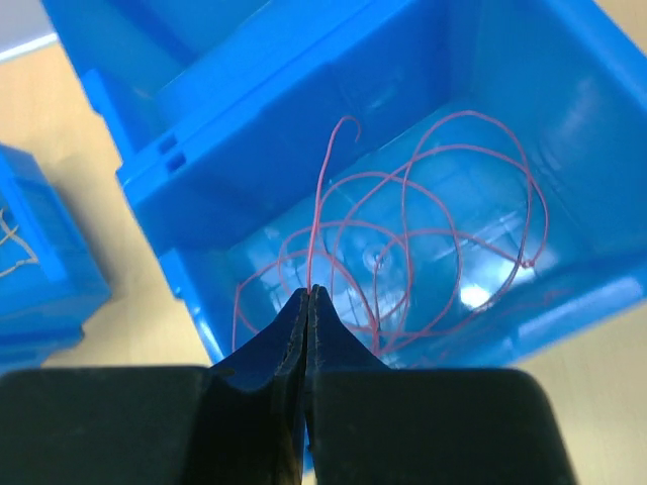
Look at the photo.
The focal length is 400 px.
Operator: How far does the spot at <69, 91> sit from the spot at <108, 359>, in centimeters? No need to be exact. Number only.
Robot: 25
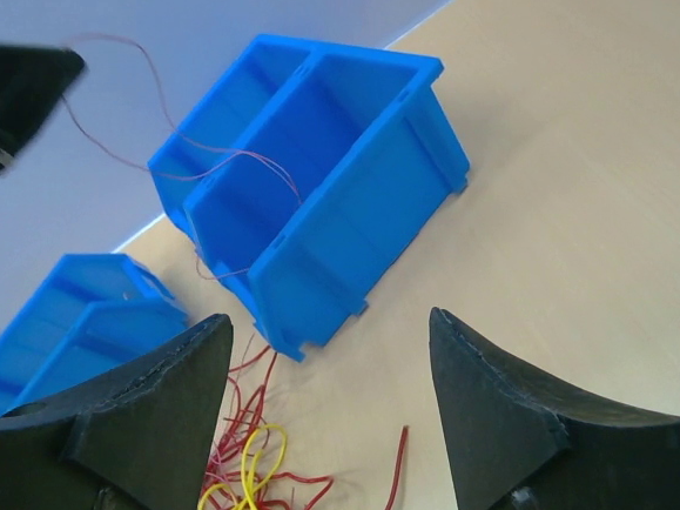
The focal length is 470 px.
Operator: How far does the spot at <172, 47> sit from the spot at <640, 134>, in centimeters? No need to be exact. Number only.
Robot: 49
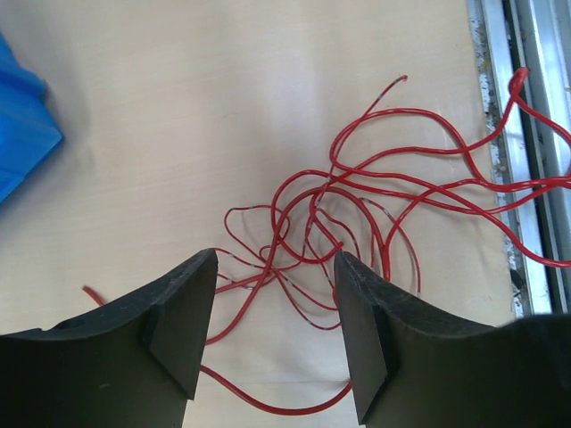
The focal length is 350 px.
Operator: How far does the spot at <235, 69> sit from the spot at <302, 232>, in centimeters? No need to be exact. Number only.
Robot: 12
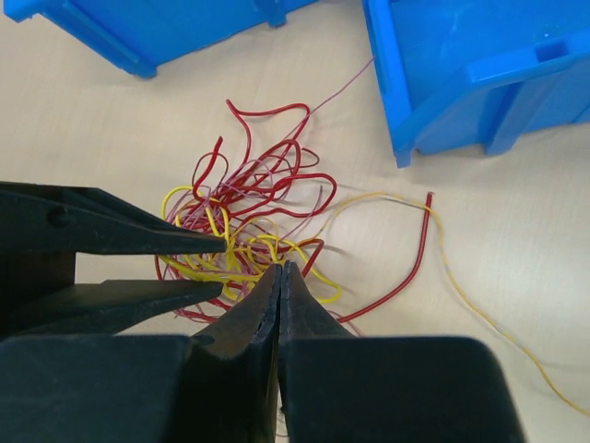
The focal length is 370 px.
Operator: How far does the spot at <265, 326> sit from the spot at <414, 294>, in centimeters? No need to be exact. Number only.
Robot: 19
